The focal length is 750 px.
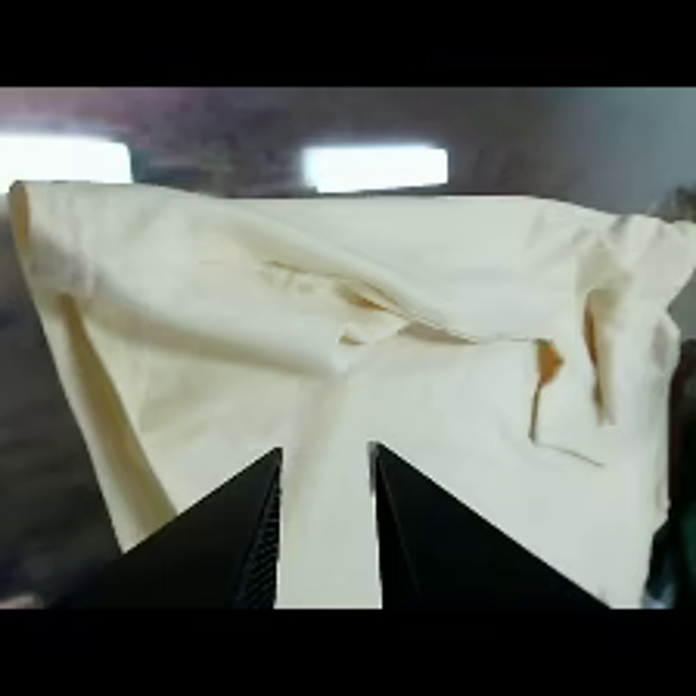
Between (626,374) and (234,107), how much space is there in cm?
48.5

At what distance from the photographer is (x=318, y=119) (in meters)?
0.365

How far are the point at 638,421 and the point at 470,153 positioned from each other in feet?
1.243

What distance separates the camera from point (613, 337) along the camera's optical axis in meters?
0.641

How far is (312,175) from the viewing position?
0.366m

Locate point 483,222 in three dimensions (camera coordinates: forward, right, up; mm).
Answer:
(488, 104, 90)

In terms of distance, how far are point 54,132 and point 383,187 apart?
19.1 centimetres

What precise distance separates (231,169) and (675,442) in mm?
708

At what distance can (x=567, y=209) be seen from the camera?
570 mm

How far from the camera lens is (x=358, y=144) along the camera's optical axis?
1.279 feet

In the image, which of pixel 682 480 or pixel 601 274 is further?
pixel 682 480

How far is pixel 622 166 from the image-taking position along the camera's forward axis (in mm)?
668

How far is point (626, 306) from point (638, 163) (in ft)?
0.499

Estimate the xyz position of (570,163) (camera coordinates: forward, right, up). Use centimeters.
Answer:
(58.4, 19.2, 15.4)

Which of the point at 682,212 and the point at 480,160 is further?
the point at 682,212

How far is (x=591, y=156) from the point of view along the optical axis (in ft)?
2.013

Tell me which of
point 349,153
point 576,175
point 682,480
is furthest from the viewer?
point 682,480

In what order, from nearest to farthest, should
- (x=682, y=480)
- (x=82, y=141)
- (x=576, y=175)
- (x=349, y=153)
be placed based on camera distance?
(x=82, y=141)
(x=349, y=153)
(x=576, y=175)
(x=682, y=480)

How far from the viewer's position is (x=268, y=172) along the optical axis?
34.4 cm

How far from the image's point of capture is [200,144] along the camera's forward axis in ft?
1.032

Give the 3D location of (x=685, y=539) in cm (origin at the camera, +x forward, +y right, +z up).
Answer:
(86.9, 42.0, -20.9)

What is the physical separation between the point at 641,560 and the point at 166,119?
67.8 cm

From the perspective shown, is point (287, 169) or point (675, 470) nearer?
point (287, 169)
